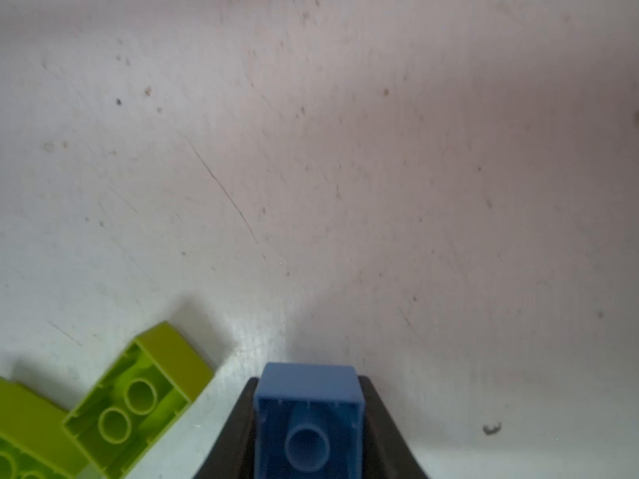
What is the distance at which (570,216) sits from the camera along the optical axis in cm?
10.8

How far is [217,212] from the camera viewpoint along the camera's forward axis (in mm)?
115

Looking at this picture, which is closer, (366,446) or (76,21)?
(366,446)

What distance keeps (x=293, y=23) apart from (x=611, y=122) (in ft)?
0.413

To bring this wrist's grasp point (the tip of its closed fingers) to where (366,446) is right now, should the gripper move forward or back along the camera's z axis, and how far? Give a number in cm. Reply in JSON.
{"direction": "back", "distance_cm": 1.9}

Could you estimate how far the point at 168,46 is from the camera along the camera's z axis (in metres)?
0.112

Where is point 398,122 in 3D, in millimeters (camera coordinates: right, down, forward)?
(31, -44, 110)

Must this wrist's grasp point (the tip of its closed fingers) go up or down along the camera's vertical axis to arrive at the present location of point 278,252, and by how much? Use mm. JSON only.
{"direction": "up", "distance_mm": 45}

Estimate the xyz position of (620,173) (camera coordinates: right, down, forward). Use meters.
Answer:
(0.111, -0.023, 0.106)

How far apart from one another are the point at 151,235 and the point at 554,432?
0.183 metres

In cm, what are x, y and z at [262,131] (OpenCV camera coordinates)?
(-2.5, -4.3, 11.2)

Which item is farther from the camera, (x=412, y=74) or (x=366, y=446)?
(x=412, y=74)

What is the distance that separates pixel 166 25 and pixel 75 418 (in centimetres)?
15.7

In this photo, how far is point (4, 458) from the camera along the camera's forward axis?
106mm

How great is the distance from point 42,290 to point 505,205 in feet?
0.681

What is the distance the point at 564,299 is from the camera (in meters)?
0.110

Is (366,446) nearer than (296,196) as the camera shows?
Yes

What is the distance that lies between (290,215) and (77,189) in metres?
0.100

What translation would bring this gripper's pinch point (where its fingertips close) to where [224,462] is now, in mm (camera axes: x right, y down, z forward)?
(-14, -3, -36)

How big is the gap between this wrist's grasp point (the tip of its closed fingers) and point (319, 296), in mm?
34

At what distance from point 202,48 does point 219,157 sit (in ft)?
0.146

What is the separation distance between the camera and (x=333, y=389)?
0.260 feet

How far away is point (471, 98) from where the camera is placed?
0.354 feet

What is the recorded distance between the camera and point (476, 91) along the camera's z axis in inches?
4.24

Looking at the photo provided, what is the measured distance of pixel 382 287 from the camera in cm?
11.3
